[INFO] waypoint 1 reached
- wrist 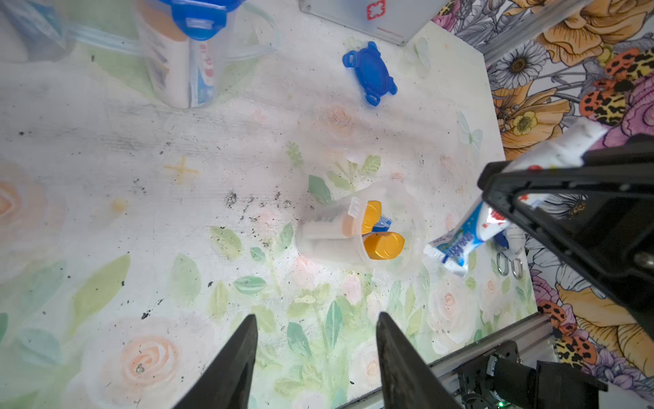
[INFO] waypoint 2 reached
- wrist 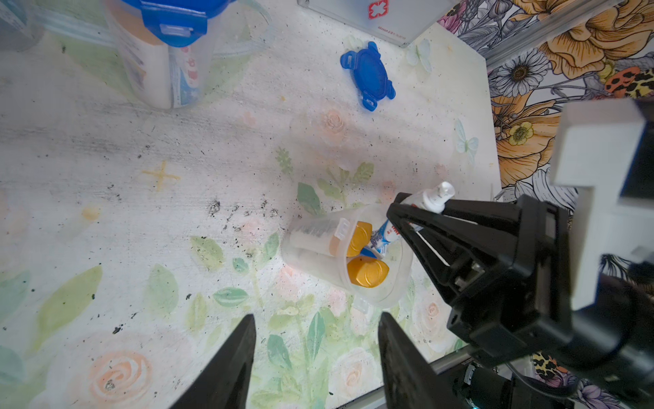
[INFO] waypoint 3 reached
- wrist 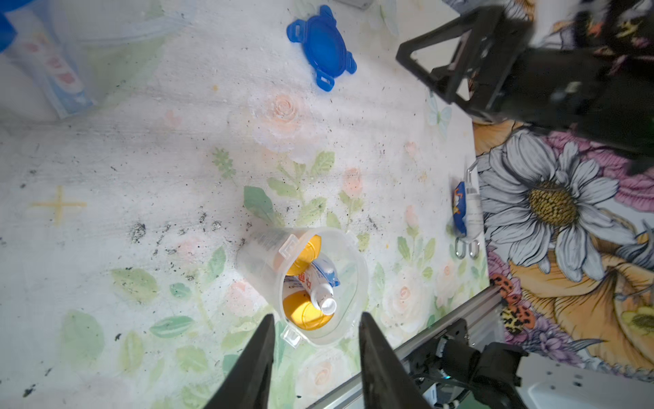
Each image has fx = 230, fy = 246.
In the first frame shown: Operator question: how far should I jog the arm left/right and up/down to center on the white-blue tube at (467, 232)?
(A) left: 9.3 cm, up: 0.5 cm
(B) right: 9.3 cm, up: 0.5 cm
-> B
